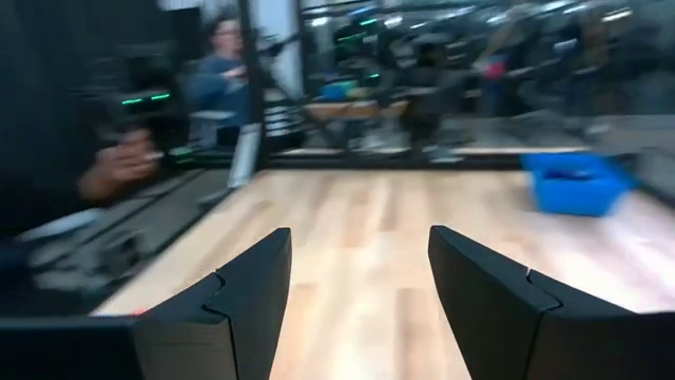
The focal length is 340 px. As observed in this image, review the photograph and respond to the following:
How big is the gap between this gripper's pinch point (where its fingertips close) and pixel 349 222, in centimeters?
42.5

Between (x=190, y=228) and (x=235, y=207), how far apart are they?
90 mm

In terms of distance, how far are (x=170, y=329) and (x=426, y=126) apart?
72.6 centimetres

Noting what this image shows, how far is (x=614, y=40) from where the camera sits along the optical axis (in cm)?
361.9

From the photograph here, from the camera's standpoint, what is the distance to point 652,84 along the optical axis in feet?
12.374

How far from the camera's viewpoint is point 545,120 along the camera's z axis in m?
3.827

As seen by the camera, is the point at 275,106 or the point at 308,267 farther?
the point at 275,106

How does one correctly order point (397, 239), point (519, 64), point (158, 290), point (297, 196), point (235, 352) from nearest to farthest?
1. point (235, 352)
2. point (158, 290)
3. point (397, 239)
4. point (297, 196)
5. point (519, 64)

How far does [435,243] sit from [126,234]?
413 millimetres

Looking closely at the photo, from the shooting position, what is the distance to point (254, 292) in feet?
0.231

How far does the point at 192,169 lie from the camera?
2.843ft

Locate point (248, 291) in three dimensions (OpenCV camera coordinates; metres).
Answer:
(-0.017, 0.021, 0.067)

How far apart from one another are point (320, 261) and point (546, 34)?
166.08 inches

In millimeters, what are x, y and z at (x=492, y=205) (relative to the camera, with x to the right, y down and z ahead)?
(258, 30, 565)

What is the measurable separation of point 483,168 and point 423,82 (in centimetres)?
28.0

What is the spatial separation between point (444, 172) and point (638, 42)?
14.591 ft

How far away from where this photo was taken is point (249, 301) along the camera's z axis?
68 millimetres

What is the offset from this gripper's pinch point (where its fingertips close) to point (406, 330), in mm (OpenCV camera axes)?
(57, 117, 214)

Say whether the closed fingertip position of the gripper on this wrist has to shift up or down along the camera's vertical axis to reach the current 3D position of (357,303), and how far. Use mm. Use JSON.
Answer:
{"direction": "down", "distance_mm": 103}

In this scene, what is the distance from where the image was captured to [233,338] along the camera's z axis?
60 millimetres

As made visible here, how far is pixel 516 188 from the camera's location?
62.9cm

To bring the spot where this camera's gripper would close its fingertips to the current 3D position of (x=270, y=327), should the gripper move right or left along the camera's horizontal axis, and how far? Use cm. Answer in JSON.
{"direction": "left", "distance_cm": 2.6}

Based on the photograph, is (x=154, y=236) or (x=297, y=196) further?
(x=297, y=196)

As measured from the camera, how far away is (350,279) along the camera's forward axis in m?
0.399

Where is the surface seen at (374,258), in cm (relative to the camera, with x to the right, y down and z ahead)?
(5.0, 9.0, 43.8)

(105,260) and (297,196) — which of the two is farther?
(297,196)

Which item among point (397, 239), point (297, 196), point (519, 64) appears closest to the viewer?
point (397, 239)
